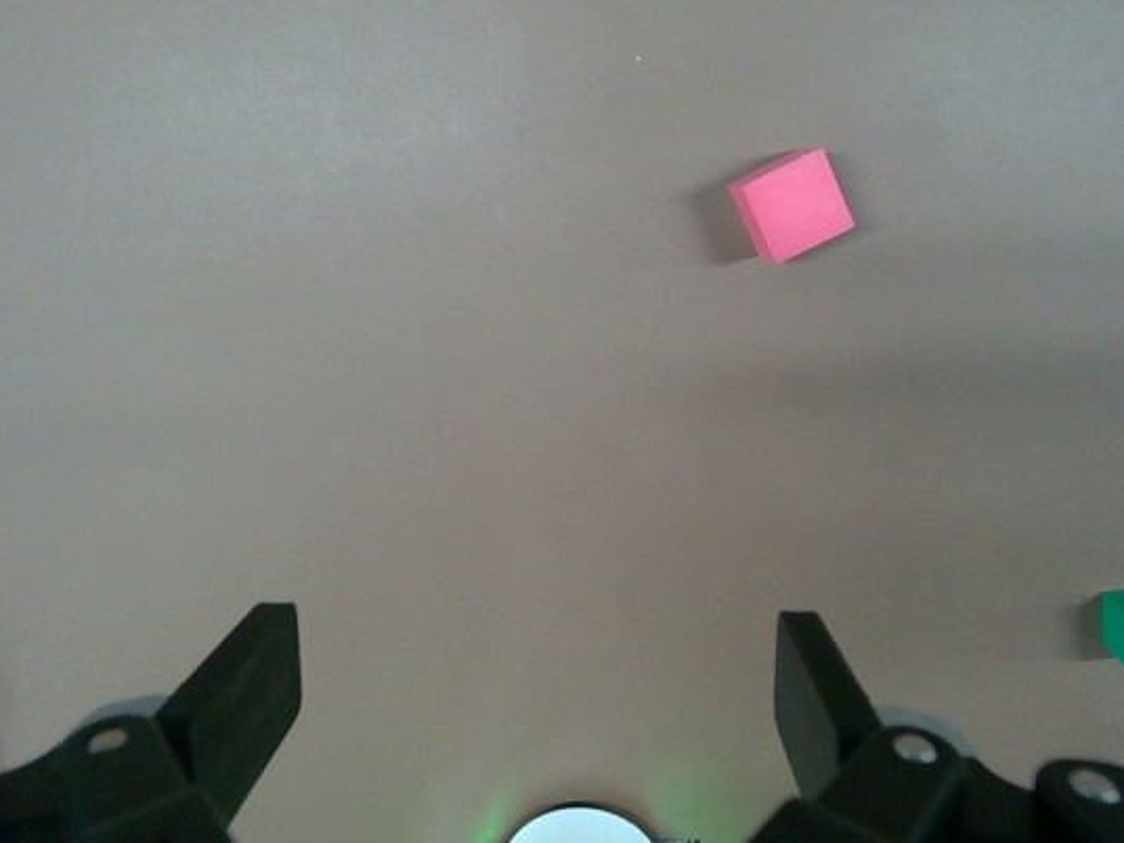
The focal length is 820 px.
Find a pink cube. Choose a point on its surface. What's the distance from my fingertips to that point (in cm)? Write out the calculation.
Where the fingertips would meet: pixel (538, 656), depth ≈ 16.4 cm
Pink cube: pixel (789, 202), depth ≈ 54.8 cm
Forward = object depth − fingertip depth = 54.8 − 16.4 = 38.4 cm
Right of the fingertips ≈ 14.5 cm
Down from the fingertips ≈ -16.1 cm
Straight-line distance = √(forward² + right² + down²) = √(38.4² + 14.5² + (-16.1)²) = 44.1 cm
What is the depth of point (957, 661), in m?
0.69
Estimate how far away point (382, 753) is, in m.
0.72
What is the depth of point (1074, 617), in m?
0.68
